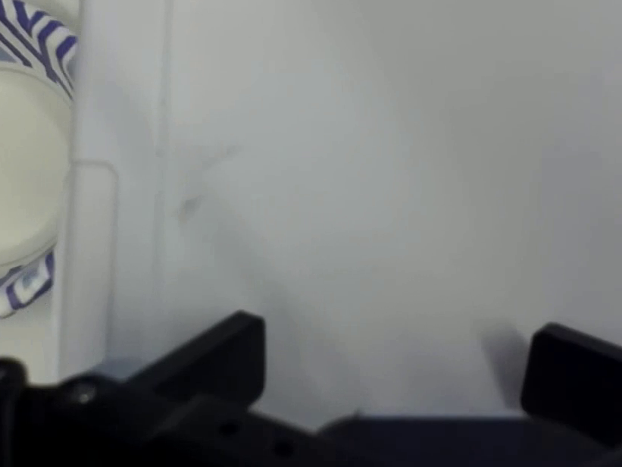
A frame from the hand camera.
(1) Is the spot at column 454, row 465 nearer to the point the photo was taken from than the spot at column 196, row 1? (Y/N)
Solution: Y
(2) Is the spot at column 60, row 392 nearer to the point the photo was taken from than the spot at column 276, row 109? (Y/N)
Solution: Y
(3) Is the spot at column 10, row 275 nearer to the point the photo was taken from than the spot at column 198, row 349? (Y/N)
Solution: N
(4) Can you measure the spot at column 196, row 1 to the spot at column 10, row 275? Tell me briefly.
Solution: Roughly 6.0 inches.
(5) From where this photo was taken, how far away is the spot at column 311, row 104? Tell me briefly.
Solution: I'd estimate 6.3 inches.
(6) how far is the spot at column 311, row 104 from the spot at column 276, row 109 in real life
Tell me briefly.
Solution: roughly 0.4 inches
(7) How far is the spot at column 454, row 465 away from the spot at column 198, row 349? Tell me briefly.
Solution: Around 2.2 inches.
